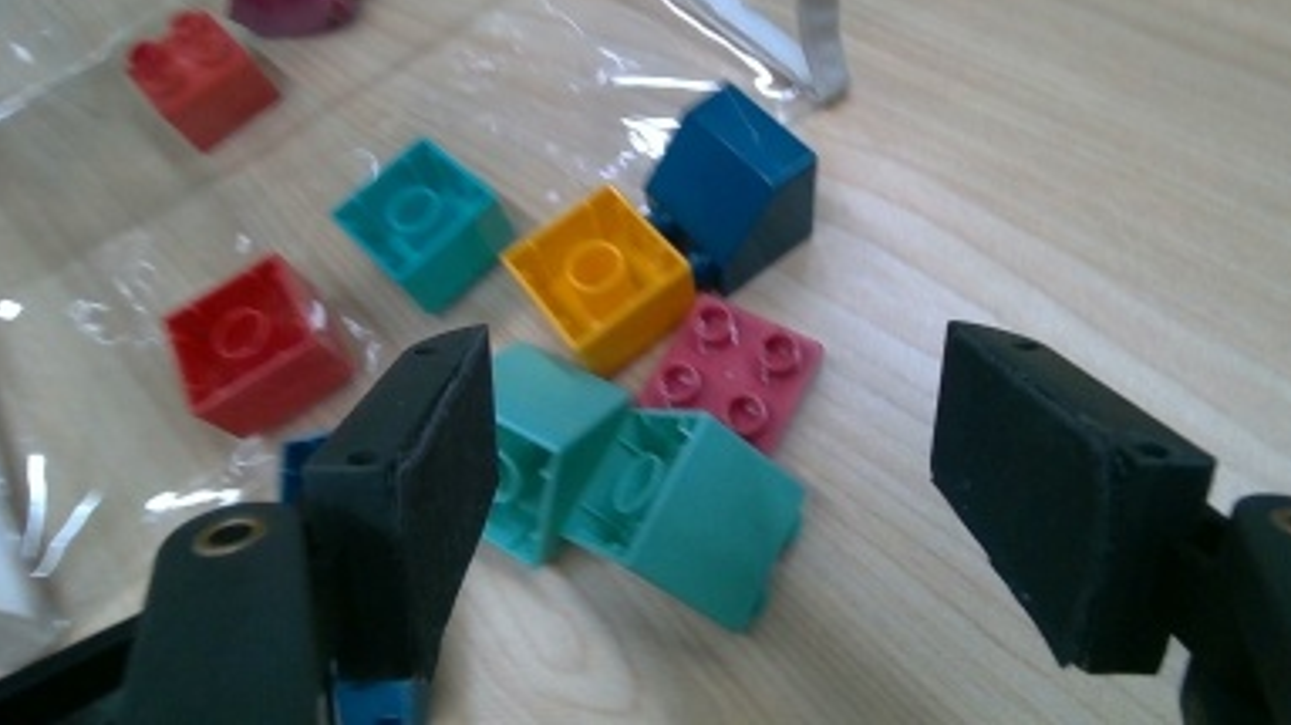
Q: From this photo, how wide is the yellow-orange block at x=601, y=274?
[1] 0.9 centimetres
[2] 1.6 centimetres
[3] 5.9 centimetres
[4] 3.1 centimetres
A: 4
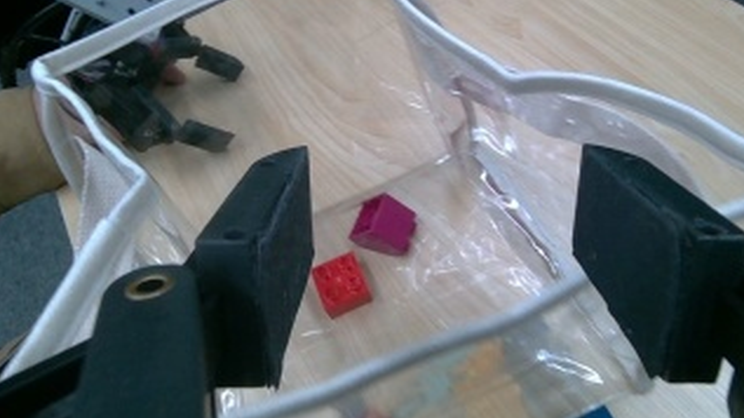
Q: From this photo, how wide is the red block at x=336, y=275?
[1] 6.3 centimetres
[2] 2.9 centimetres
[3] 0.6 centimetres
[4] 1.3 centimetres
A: 2
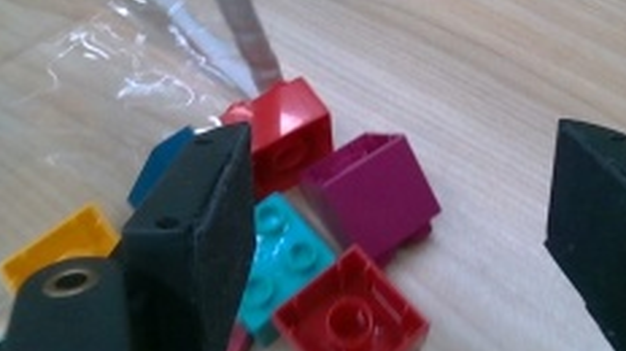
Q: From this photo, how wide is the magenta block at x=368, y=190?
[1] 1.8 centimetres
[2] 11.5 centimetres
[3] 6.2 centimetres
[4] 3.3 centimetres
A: 4
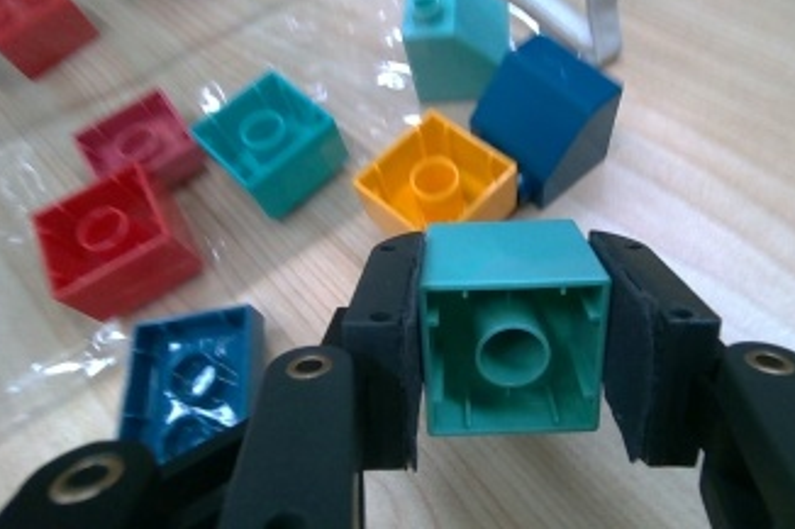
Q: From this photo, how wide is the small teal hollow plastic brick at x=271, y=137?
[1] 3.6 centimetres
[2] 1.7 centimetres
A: 1
